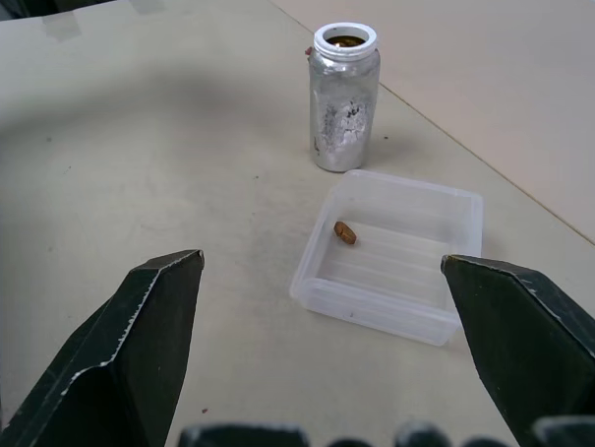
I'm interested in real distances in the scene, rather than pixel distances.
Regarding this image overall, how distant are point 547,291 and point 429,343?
0.568 feet

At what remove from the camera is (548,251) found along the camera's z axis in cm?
27.4

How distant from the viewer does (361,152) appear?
1.105 feet

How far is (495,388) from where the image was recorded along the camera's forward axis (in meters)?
0.080

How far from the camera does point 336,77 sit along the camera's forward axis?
28.9 centimetres

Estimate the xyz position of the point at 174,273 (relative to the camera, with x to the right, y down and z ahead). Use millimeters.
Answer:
(-25, 10, 80)

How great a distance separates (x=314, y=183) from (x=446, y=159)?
12.1 centimetres

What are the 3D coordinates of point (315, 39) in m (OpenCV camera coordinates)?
(0.013, -0.139, 0.294)

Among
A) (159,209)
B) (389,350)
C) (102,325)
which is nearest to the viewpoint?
(102,325)

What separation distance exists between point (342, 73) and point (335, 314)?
0.173 metres

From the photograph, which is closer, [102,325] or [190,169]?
[102,325]

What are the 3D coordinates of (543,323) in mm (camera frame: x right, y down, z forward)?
(42, 17, 66)

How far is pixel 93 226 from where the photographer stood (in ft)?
1.016

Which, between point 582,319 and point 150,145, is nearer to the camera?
point 582,319

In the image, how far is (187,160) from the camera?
36.4cm

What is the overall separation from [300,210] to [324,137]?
67mm

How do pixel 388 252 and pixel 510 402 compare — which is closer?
pixel 510 402

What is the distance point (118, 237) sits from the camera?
0.988 ft

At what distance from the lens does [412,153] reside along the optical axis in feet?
1.163

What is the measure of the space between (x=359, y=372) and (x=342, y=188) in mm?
138

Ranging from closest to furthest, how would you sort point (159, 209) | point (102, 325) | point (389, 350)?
point (102, 325) < point (389, 350) < point (159, 209)

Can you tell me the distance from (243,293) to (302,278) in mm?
43

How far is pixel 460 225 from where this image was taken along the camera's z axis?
289 mm
